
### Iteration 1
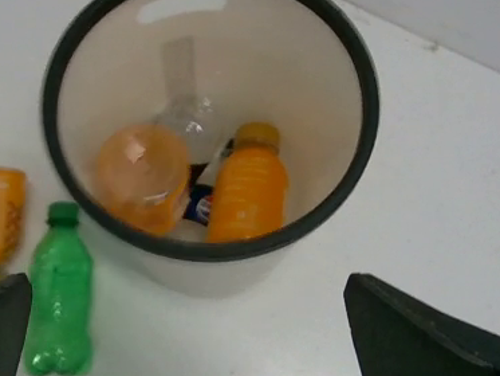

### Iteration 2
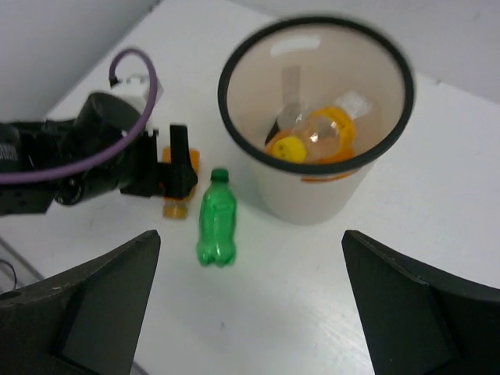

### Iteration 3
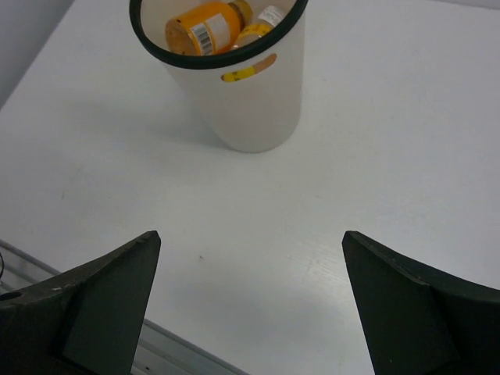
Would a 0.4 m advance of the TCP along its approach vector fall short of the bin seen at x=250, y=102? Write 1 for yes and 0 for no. 0
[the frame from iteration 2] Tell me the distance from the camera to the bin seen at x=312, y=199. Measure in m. 0.361 m.
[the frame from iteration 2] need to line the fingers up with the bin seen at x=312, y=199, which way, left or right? Right.
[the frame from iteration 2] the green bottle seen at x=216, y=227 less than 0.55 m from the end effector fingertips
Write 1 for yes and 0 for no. 1
